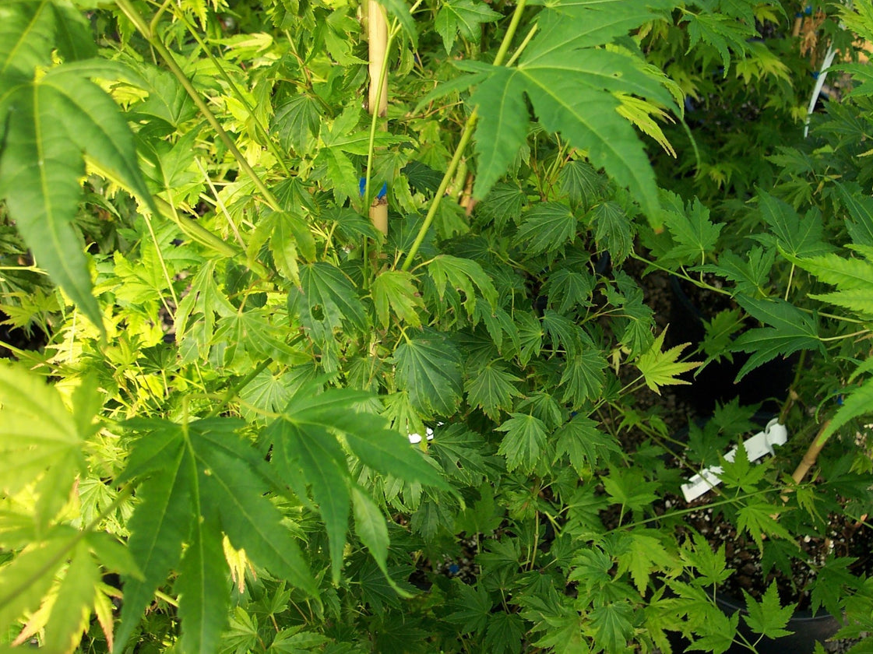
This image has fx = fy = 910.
closer one? the serrated leaf seen at <574, 95> / the thin green stem seen at <196, 97>
Comparing the serrated leaf seen at <574, 95> with the thin green stem seen at <196, 97>, the nearer to the camera is the serrated leaf.
How far is the plastic nursery tag seen at <754, 454> located from the serrated leaf seen at <574, 95>? No need to be exact.
The distance from the plastic nursery tag seen at <754, 454> to the serrated leaf seen at <574, 95> is 489 millimetres.
Let me know how far beyond the palmate leaf seen at <330, 466> the spot at pixel <814, 473> sits along the viewing direction. No need to be exact.
The depth gap between the palmate leaf seen at <330, 466> and the farther spot at pixel <814, 473> is 338 millimetres.
In the actual world, the palmate leaf seen at <330, 466> is how far from the thin green stem seen at <196, 97>? No need to be exact.
Measured point to point, the palmate leaf seen at <330, 466> and the thin green stem seen at <196, 97> are 184 millimetres apart.
The plastic nursery tag seen at <754, 454>: more than 2000 millimetres from the lens or not? Return a boolean.
False
How much distance lies between the spot at pixel <814, 473> and the spot at pixel <557, 441>, point to point? No need to be exact.
Going straight from the spot at pixel <814, 473> to the spot at pixel <557, 441> covers 230 millimetres.
How far from the camera would you say the spot at pixel <349, 359> is? No need to be exact.
The estimated depth of the spot at pixel <349, 359> from the camera is 555 millimetres.
what depth is the spot at pixel <557, 441> at
No need to be exact.
From where the picture was taken, the spot at pixel <557, 441> is about 644 millimetres away.
